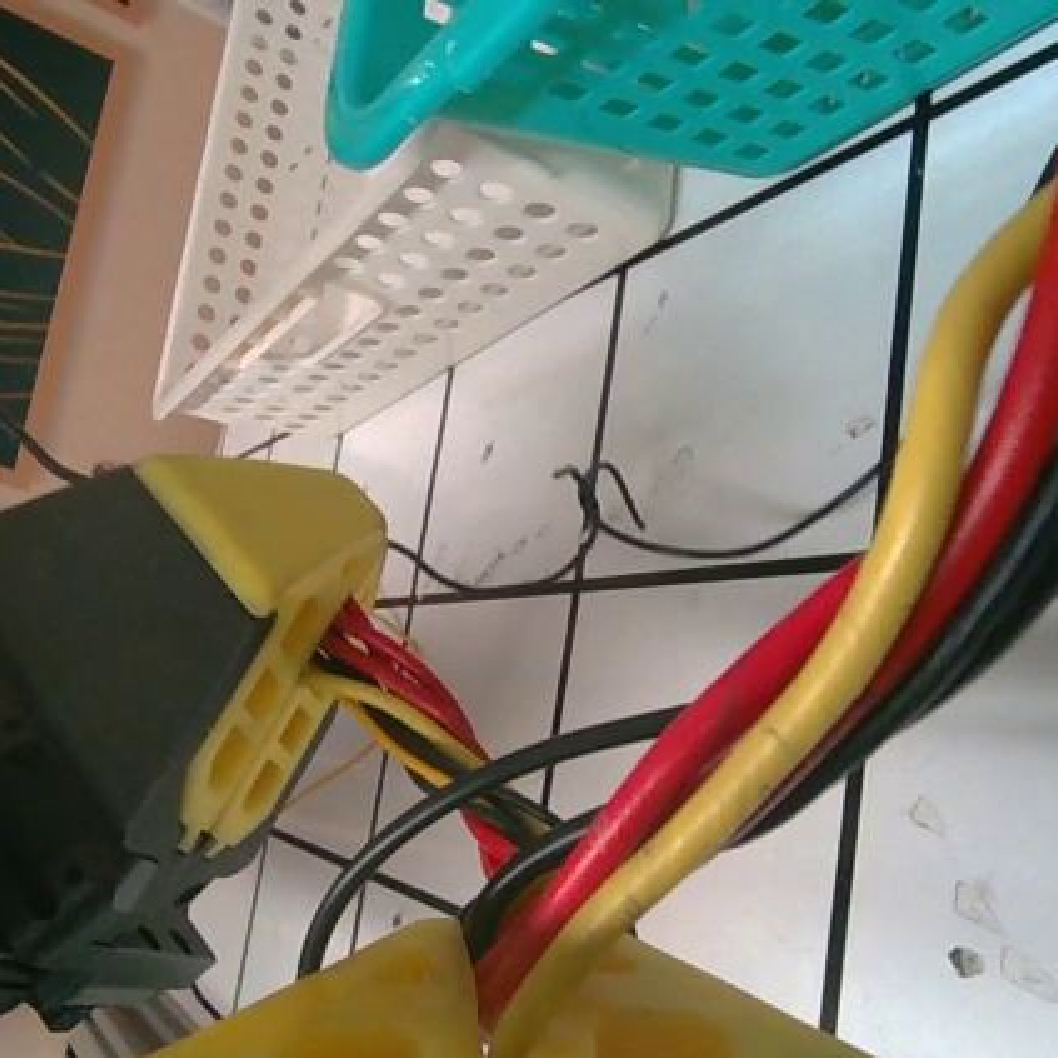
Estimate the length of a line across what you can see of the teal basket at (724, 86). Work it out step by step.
Real span ~ 13.1 cm
Opposite edges: (331, 87), (936, 87)
Apparent span = 936 - 331 = 605 px
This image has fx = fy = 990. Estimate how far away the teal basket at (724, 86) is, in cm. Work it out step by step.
Depth = focal length * real span / apparent span = 990 * 13.1 / 605 = 21.4 cm
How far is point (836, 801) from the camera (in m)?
0.197
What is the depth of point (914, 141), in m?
0.215
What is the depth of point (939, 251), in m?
0.203
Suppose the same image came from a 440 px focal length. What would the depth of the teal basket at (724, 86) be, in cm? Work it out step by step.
Depth = focal length * real span / apparent span = 440 * 13.1 / 605 = 9.5 cm
